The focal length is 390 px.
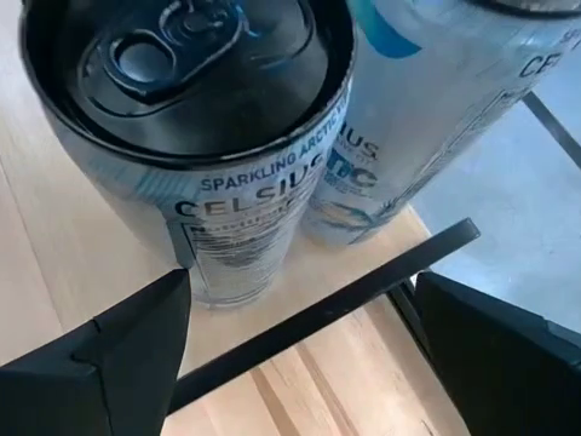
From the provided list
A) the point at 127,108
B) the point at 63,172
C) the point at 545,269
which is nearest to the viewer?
the point at 127,108

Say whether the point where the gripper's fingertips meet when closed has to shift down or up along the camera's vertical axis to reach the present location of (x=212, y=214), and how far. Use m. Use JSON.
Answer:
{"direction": "up", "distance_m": 0.019}

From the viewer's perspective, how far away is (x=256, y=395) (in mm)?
320

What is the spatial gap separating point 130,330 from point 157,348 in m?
0.013

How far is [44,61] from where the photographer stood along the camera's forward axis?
0.199 ft

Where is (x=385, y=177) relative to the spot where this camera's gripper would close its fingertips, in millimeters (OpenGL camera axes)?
(25, 32, -24)

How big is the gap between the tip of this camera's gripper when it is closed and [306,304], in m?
0.097

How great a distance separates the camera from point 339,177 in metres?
0.147

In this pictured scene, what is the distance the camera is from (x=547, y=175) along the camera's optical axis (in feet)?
4.875

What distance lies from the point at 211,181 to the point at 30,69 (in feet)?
0.106

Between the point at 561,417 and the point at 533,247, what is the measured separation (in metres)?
1.527

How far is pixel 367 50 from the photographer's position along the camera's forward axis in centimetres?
9.6

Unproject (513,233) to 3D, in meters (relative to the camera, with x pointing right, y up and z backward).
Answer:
(0.770, -0.052, -1.378)

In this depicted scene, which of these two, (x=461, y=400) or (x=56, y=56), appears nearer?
(x=56, y=56)

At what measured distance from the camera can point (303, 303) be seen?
0.203 meters

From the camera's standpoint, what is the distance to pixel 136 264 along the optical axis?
201mm

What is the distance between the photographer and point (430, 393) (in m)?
0.337

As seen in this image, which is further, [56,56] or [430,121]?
[430,121]

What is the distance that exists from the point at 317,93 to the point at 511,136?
1.715m

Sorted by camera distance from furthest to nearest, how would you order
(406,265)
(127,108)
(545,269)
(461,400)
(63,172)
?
(545,269), (63,172), (406,265), (461,400), (127,108)

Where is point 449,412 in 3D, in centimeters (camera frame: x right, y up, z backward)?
(13.4, -16.4, -33.4)

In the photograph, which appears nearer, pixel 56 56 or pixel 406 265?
pixel 56 56

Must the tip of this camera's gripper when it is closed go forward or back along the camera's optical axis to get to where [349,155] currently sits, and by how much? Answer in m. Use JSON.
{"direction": "forward", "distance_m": 0.022}

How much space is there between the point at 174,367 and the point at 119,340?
3.0 centimetres

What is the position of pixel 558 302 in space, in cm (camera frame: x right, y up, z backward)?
(87.8, -27.6, -130.9)

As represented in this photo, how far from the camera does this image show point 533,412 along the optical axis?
0.224 feet

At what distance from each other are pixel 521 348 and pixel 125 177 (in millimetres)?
75
